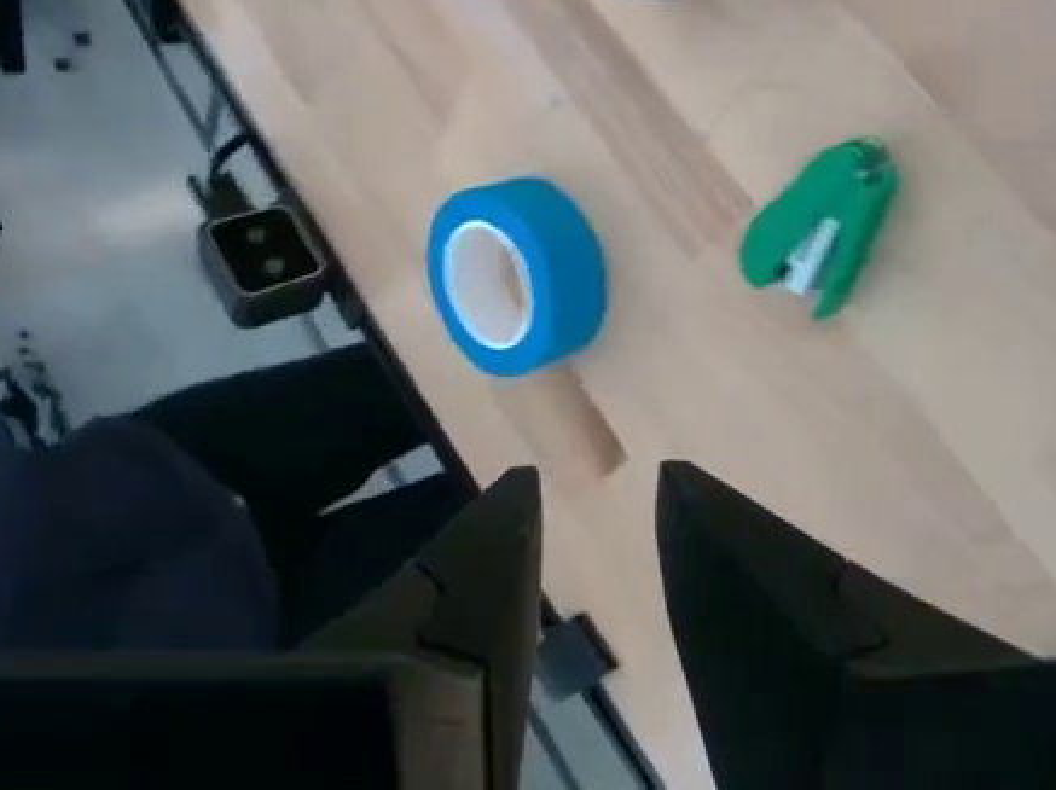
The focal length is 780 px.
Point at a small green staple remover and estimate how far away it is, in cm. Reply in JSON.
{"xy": [815, 225], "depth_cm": 17.5}
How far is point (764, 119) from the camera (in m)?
0.19
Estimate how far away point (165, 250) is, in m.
3.08
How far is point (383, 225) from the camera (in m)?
0.34
